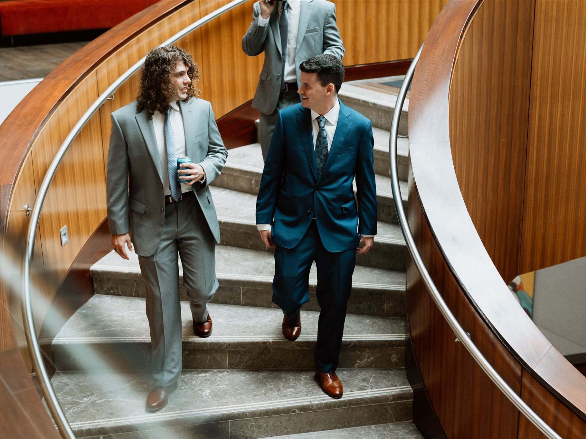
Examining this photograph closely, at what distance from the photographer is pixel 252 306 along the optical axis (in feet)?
12.0

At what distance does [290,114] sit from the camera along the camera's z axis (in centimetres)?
292

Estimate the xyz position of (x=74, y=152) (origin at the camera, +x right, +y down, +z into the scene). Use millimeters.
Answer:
(-1057, -326, 3246)

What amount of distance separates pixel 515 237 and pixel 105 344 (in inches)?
93.5

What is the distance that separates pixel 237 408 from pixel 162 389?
1.14ft

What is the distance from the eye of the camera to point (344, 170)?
2.91 meters

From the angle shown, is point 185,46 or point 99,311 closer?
point 99,311

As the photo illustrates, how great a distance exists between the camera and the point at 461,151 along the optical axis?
3298mm

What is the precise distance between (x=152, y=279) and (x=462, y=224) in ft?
4.47

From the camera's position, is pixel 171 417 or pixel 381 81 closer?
pixel 171 417

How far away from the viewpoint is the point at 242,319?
3488 millimetres

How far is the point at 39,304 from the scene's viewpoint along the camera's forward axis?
271 centimetres

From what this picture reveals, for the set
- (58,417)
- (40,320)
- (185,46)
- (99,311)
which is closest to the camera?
(58,417)

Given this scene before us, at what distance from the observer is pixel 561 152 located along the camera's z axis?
385cm

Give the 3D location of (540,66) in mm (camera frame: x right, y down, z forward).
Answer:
(1379, -853, 3700)

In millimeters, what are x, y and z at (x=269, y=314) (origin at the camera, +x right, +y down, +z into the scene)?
(-127, 506, 3547)

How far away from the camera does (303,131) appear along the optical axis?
2906 mm

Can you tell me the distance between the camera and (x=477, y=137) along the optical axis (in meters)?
3.43

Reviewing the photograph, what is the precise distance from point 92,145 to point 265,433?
1.69 metres

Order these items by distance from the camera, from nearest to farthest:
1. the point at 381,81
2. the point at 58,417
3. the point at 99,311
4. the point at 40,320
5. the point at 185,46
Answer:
the point at 58,417, the point at 40,320, the point at 99,311, the point at 185,46, the point at 381,81

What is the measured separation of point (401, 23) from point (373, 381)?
3299 millimetres

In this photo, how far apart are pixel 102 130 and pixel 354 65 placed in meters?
2.48

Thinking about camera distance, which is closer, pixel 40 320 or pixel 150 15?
pixel 40 320
